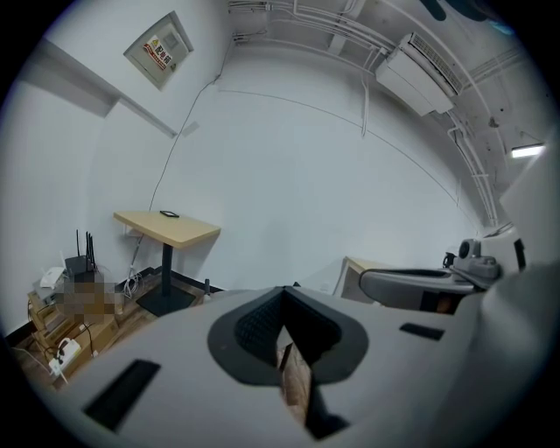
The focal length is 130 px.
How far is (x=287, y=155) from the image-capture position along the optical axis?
3.301ft

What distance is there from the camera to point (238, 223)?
3.423 ft

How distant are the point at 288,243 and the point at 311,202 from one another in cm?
39.5

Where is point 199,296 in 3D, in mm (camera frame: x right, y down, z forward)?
(-726, 647, 982)

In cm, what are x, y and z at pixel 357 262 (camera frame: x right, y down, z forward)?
(62.7, 31.8, 96.3)

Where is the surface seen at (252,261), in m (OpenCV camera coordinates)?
(-0.239, 0.318, 1.088)

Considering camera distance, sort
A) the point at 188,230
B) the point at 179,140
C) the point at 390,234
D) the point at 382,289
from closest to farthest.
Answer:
the point at 382,289
the point at 188,230
the point at 179,140
the point at 390,234

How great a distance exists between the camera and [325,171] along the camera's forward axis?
3.422 feet

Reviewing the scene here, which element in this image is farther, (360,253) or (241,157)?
(360,253)

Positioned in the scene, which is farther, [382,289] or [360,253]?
[360,253]

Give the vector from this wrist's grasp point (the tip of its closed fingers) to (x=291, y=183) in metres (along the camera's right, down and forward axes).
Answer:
(0.084, -0.383, 0.926)

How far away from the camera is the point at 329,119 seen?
0.99 metres

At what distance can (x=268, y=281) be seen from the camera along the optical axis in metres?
1.12

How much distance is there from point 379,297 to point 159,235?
744 mm

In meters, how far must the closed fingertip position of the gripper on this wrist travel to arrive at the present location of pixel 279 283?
1.13

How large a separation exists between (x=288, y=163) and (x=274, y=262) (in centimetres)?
83.5

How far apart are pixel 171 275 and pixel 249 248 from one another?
2.877 ft

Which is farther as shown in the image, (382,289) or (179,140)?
(179,140)

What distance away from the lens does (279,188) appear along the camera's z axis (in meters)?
1.03

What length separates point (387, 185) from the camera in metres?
1.10

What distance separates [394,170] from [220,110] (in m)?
1.81

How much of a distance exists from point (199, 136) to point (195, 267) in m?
1.18

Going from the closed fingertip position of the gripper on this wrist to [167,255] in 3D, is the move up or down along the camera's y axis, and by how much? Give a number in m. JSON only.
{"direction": "down", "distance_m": 0.167}

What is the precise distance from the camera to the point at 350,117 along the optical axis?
1.00 metres

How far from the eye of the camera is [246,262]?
1.08 m

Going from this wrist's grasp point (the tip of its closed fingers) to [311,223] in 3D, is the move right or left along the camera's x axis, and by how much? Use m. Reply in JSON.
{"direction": "right", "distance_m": 0.248}

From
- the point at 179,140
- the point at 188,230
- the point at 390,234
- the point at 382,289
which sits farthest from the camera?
the point at 390,234
